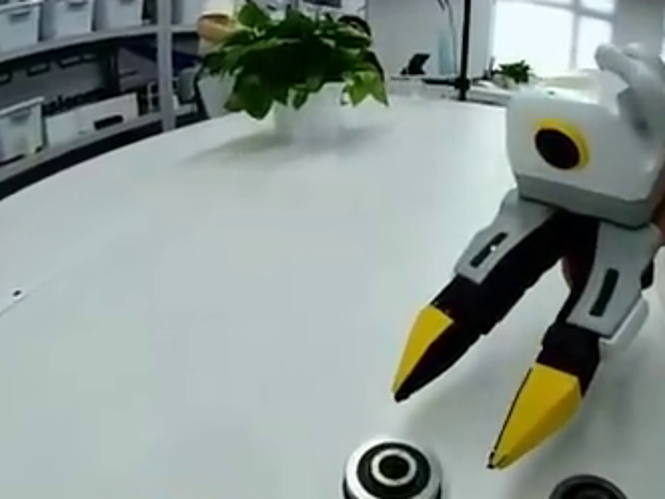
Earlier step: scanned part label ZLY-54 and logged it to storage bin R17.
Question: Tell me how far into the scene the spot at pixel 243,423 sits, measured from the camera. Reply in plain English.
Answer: The spot at pixel 243,423 sits about 0.212 meters away.

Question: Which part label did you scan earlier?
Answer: ZLY-54

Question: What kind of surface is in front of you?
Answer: A smooth white tabletop

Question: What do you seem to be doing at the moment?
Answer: A gripper with yellow-tipped fingers is held open over a table near a round black-and-silver part, perhaps to pick it up.

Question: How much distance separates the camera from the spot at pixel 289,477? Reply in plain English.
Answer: I'd say 0.179 meters.

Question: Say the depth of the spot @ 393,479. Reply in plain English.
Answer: The spot @ 393,479 sits about 0.154 meters away.

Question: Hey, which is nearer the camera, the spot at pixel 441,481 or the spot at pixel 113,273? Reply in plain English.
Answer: Pretty sure it's the spot at pixel 441,481.

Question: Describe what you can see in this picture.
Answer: A white and grey gripper with yellow and black fingertips reaches over a white table with round ringed parts at the bottom edge, while a leafy green potted plant, shelves of bins and a bright window are in the background.

